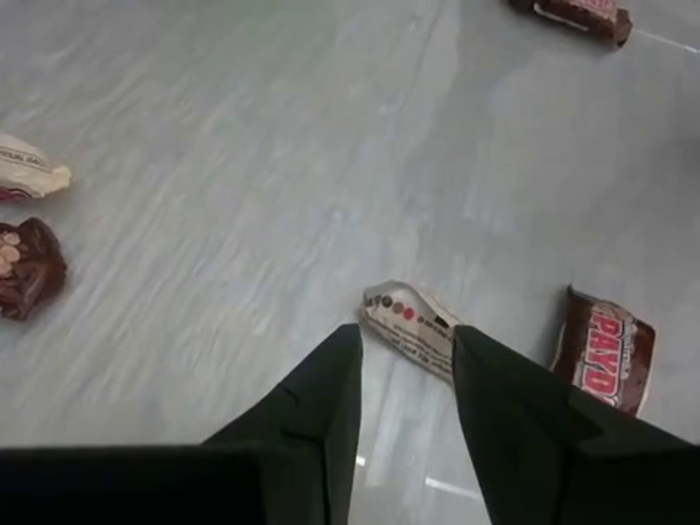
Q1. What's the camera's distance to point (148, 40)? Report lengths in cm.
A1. 25.1

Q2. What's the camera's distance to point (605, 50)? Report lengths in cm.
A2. 33.1

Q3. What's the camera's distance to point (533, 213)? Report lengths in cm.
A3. 25.3

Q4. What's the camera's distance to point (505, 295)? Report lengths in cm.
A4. 22.8

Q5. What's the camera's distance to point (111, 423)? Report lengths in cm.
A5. 17.2

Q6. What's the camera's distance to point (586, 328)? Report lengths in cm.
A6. 20.5

